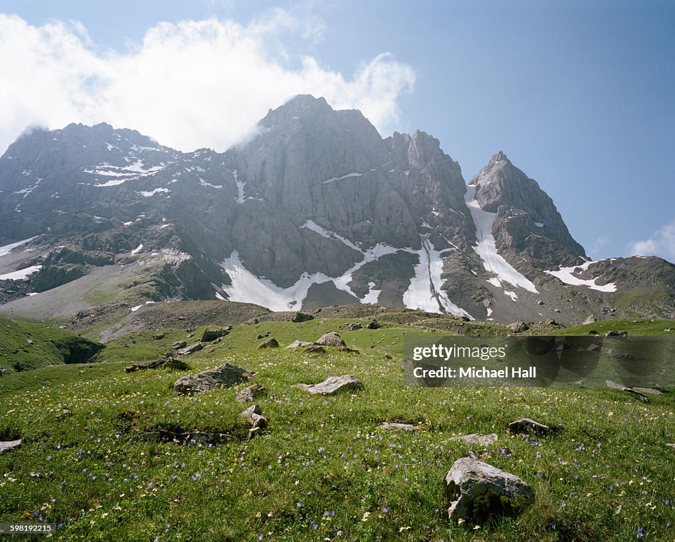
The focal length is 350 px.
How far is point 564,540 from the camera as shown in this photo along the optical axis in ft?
20.4

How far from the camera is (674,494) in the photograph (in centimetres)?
766

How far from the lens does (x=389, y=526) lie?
6.79m

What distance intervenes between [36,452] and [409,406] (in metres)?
12.3

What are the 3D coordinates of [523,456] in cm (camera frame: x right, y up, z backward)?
(490, -489, -913)

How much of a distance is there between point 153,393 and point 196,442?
5567 mm

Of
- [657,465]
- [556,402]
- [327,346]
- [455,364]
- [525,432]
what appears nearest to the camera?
[657,465]

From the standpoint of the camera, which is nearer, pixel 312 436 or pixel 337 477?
pixel 337 477

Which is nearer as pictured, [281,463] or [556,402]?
[281,463]

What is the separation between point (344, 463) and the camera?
897cm

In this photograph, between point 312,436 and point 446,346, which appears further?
point 446,346

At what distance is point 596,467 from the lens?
8.70 metres

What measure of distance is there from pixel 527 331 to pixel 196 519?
8120cm

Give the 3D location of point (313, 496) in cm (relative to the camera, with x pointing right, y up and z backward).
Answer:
(-55, -518, -792)

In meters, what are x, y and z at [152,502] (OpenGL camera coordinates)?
(-4.40, -5.50, -8.23)

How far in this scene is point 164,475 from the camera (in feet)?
30.3

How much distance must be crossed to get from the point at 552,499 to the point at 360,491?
3.93 metres

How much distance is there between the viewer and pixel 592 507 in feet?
22.5

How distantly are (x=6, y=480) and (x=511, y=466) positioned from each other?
12842 millimetres

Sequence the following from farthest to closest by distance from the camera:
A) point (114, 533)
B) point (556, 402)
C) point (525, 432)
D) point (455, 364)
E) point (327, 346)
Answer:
point (327, 346), point (455, 364), point (556, 402), point (525, 432), point (114, 533)

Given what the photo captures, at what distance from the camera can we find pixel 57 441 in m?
11.1

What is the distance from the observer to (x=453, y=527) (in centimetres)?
657

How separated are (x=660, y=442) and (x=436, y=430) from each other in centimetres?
667
